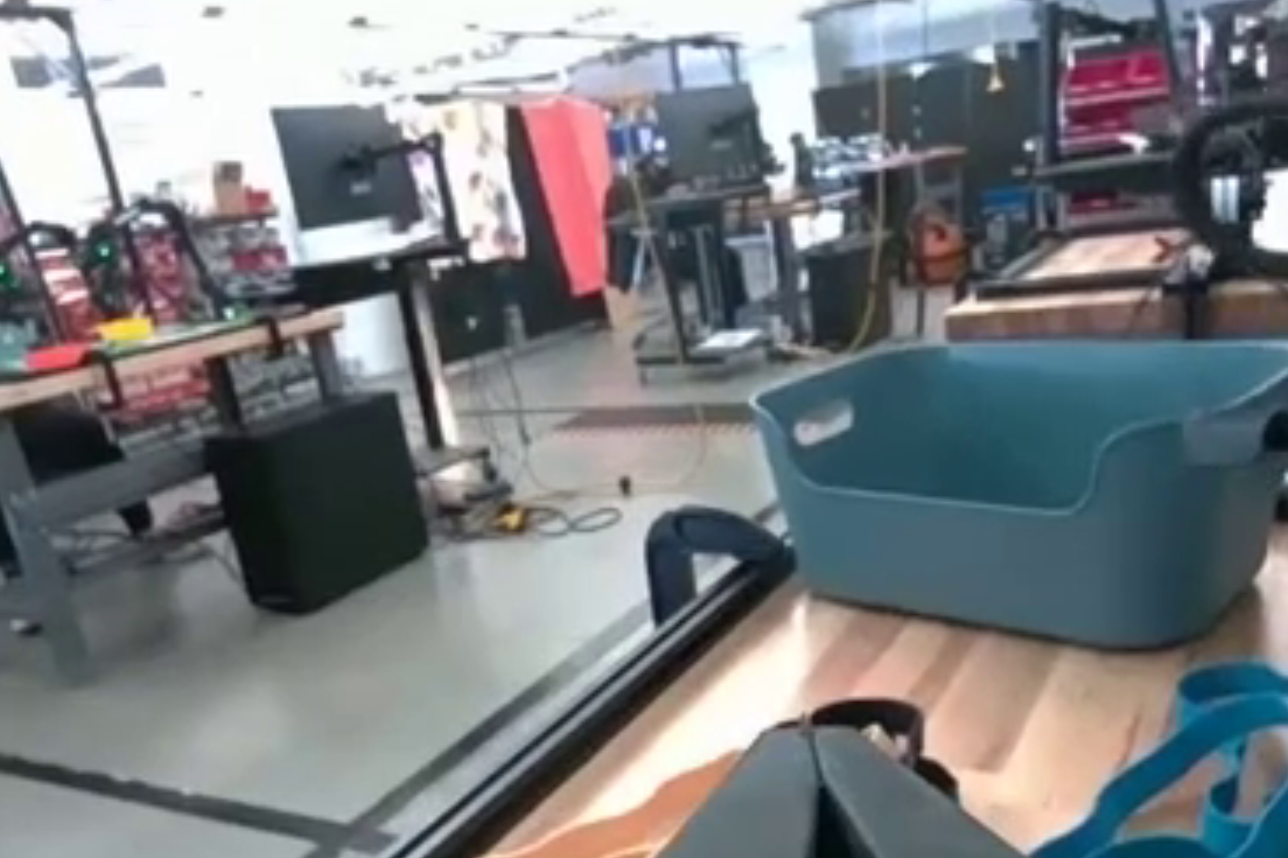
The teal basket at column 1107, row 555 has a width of 25 centimetres.
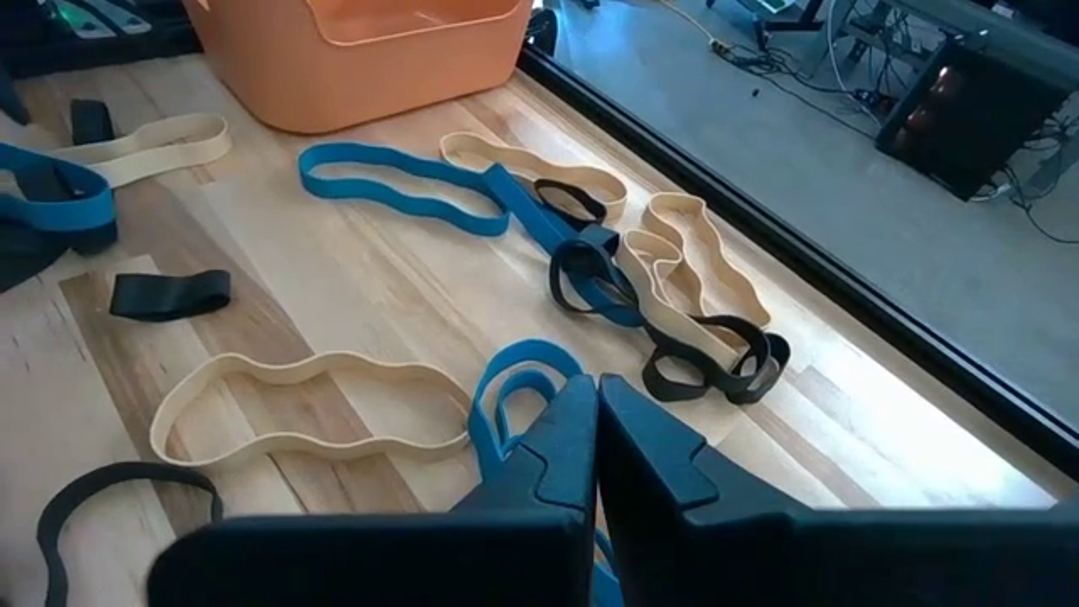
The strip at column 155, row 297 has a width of 2 centimetres.
